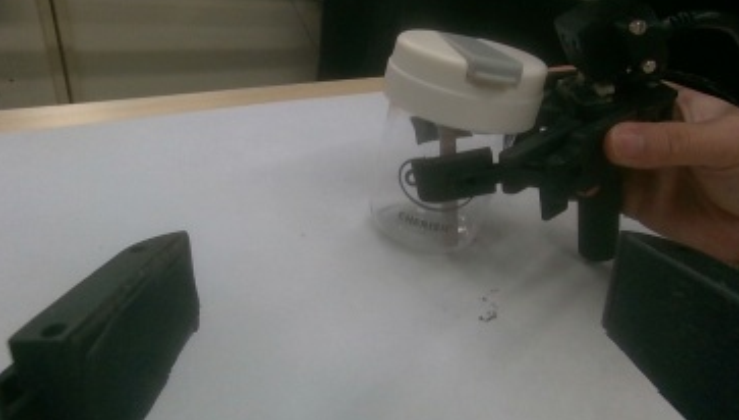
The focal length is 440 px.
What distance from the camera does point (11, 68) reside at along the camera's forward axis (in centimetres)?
115.1

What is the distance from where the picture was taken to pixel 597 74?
0.216 metres

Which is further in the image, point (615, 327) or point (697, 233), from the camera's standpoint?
point (697, 233)

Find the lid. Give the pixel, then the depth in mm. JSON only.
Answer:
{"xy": [463, 72], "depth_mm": 201}

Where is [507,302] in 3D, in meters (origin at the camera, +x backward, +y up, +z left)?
(-0.246, -0.051, -0.076)

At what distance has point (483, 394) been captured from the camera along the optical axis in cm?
19.1

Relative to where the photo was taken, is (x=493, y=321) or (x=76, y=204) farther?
(x=76, y=204)

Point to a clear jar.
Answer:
(426,215)

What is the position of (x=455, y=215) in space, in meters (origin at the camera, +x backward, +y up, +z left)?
(-0.248, -0.003, -0.047)

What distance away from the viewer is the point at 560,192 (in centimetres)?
20.8

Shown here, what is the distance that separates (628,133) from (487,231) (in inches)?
4.92

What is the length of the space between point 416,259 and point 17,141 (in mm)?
288

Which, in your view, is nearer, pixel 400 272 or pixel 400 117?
pixel 400 117

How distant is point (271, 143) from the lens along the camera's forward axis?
0.365m

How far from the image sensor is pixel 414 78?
0.691 feet

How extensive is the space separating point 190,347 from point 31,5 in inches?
53.83

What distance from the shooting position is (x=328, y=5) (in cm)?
161.5

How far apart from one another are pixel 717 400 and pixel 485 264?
0.674ft

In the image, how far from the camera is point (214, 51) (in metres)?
1.537
